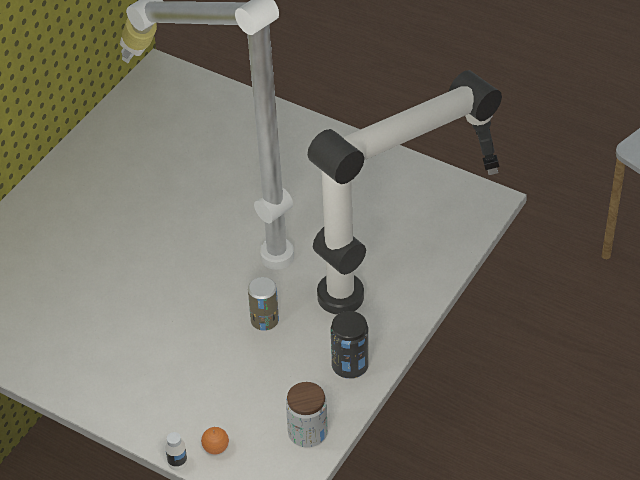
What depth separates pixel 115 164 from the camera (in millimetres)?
4075

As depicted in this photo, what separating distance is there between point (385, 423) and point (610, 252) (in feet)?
3.10

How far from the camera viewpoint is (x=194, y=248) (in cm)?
387.1

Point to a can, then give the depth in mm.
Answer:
[263,303], 3614 mm

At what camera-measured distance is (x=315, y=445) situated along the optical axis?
346.1 cm

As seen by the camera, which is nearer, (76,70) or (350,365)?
(350,365)

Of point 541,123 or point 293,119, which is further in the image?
point 541,123

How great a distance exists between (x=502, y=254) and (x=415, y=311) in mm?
1310

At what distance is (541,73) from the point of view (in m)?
5.54

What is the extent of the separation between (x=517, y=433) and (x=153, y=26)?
164.2cm

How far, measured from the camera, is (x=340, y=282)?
3.66 meters

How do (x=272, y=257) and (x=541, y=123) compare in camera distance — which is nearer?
(x=272, y=257)

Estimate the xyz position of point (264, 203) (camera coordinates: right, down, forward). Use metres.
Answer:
(-0.128, -0.084, 3.666)

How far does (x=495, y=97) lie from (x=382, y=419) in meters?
1.28

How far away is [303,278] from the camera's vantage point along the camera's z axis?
12.458ft

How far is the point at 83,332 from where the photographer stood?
12.147ft

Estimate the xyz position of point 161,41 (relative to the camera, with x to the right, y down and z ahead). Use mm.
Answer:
(-569, -712, 5708)

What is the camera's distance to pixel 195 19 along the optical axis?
342.8 cm
